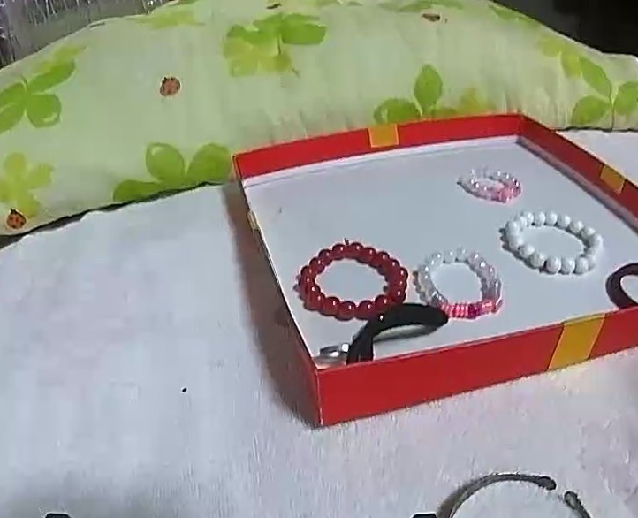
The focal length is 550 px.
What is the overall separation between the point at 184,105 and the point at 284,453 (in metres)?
0.32

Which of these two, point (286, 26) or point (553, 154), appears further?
point (286, 26)

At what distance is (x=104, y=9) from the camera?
0.91 meters

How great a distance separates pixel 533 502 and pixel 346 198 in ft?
0.84

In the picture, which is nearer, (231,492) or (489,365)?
(231,492)

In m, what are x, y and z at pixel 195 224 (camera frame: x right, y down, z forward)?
(-0.091, -0.027, 0.398)

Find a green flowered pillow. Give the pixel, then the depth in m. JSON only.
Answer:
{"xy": [238, 74], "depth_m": 0.452}

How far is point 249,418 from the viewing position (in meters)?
0.23

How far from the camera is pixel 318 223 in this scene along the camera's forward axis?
0.37 metres

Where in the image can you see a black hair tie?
(392, 331)

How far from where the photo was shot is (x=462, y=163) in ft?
1.42

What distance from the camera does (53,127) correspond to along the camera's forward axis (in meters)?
0.42

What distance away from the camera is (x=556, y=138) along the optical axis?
42.8cm

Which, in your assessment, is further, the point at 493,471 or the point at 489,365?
the point at 489,365

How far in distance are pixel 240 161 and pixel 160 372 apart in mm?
215

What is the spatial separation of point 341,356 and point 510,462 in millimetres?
93

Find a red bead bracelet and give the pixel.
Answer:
[352, 280]

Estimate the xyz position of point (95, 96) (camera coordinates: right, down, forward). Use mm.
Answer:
(-188, -152, 438)

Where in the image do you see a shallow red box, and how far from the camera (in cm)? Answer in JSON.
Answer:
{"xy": [459, 369], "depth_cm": 22.4}

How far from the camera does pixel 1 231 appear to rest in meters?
0.42

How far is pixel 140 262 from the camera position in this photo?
360 mm

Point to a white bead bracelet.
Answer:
[550, 242]
